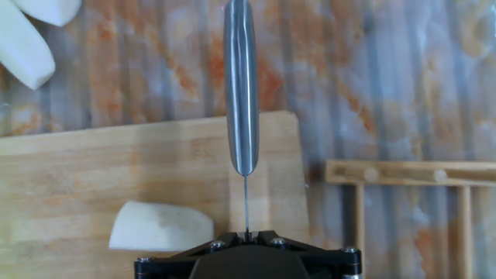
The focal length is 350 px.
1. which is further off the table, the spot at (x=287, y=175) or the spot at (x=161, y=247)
The spot at (x=161, y=247) is higher.
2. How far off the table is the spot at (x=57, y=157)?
Its height is 17 millimetres.
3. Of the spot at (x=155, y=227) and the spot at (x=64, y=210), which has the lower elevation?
The spot at (x=64, y=210) is lower.
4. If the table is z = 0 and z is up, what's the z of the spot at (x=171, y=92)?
Its height is 0 millimetres.
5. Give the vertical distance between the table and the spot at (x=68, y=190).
It's 17 millimetres up.
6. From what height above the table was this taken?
The camera is at 335 millimetres.
